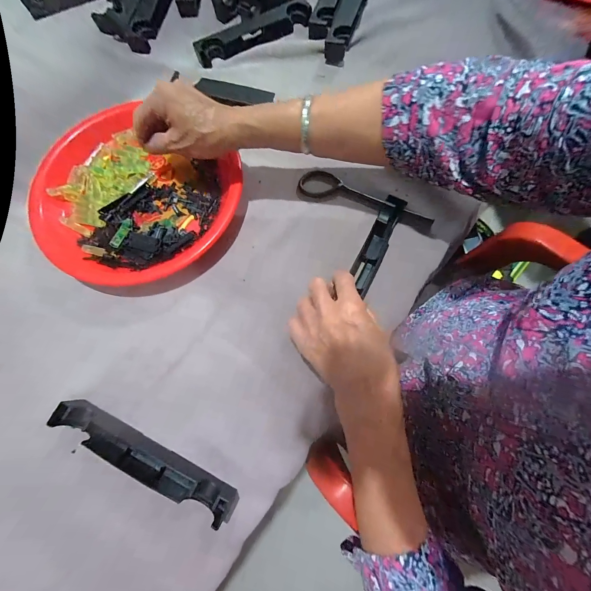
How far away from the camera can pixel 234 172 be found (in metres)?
0.346

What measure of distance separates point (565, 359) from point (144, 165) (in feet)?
1.576

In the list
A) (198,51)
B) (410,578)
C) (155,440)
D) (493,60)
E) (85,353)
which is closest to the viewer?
(410,578)

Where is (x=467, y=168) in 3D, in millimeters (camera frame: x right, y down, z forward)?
(161, -118, 252)

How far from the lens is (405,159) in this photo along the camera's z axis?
10.49 inches

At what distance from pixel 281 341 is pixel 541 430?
219 millimetres

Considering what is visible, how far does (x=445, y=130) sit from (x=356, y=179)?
13.2cm

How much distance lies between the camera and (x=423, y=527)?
213 millimetres

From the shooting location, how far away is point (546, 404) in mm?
190

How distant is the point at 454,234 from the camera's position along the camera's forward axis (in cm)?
33.5

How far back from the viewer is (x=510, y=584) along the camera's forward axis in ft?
0.599

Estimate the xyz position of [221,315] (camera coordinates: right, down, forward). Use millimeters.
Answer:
(-86, 23, 317)

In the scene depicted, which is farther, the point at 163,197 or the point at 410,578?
the point at 163,197

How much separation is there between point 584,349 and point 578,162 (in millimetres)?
131

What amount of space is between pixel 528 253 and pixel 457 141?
25.4 cm

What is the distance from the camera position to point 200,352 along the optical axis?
306 mm

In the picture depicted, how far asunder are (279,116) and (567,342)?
31.4cm

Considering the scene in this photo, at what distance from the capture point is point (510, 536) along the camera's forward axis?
0.184 m

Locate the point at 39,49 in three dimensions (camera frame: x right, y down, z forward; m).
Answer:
(-0.432, -0.415, 0.458)

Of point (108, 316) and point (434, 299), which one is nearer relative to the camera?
point (108, 316)

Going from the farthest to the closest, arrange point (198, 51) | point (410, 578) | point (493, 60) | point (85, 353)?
1. point (198, 51)
2. point (85, 353)
3. point (493, 60)
4. point (410, 578)

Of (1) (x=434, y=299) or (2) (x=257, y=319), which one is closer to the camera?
(2) (x=257, y=319)

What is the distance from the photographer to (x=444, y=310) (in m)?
0.390
